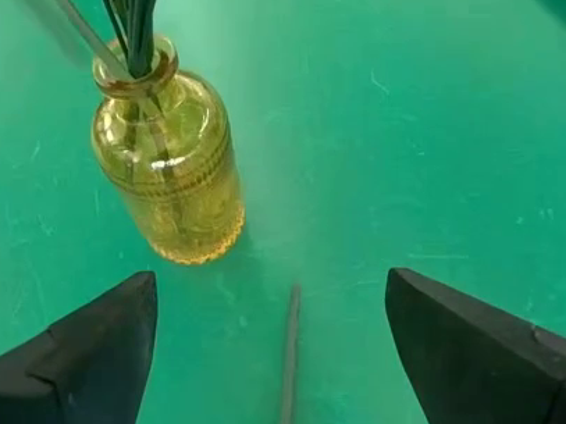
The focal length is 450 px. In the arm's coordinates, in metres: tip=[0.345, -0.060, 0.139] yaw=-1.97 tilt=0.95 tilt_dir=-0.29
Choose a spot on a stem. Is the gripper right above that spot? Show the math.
Stem: at (287, 373)
Going straight down, the gripper lands at: (283, 405)
Error right in the image ≈ 0.002 m
Error up in the image ≈ 0.015 m
Image right, in the arm's axes = (cos(yaw), sin(yaw)) = (cos(-1.97), sin(-1.97)) = (-0.389, -0.921)
Image up, in the arm's axes = (-sin(yaw), cos(yaw)) = (0.921, -0.389)
Move = error right · image right + error up · image up = 0.002 · (-0.389, -0.921) + 0.015 · (0.921, -0.389) = (0.013, -0.008) m
Goal = tip + move = (0.345, -0.060) + (0.013, -0.008) = (0.358, -0.068) m
Distance to move = √(0.013² + (-0.008)²) = 0.015 m
Lined up (within 0.02 m)? 0.015 < 0.02, so yes
